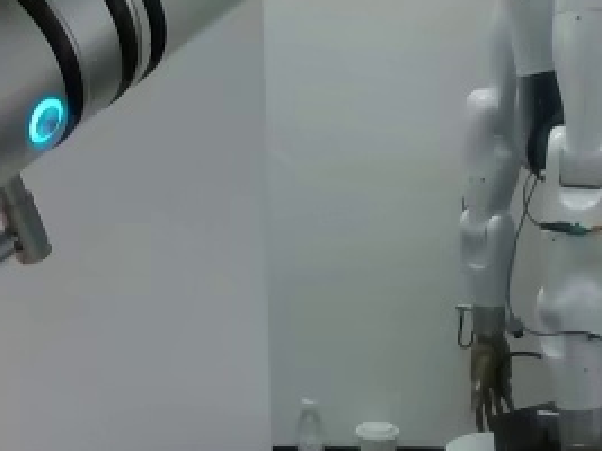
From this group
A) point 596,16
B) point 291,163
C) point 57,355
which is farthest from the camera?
point 291,163

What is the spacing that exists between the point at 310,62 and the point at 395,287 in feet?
1.577

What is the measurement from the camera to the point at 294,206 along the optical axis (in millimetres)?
2750

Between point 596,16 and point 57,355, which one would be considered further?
point 596,16

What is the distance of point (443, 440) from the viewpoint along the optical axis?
284.1 centimetres

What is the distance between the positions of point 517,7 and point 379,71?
2.033 ft

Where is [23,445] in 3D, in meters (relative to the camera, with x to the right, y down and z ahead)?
(-0.164, 0.131, 0.800)

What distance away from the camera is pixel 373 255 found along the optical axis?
9.074 ft

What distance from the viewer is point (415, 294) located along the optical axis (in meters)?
2.781

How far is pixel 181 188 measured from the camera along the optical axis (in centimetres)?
77.9

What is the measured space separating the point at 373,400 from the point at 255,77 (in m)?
2.128

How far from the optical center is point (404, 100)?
2703 mm

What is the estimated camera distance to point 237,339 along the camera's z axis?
2.600ft

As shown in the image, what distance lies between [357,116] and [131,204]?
195.3 centimetres

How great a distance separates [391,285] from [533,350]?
1.292 feet

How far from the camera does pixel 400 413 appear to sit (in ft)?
9.349

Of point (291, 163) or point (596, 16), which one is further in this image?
point (291, 163)

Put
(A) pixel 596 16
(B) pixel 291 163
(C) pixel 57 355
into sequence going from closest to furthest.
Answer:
(C) pixel 57 355 < (A) pixel 596 16 < (B) pixel 291 163

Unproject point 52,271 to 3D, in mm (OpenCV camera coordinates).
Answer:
(-143, 27, 785)

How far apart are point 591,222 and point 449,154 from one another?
900 mm

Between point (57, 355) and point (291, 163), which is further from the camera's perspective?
point (291, 163)

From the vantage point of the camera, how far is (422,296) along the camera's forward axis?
2782 millimetres

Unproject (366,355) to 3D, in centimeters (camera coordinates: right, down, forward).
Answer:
(13.2, 26.4, 281.7)
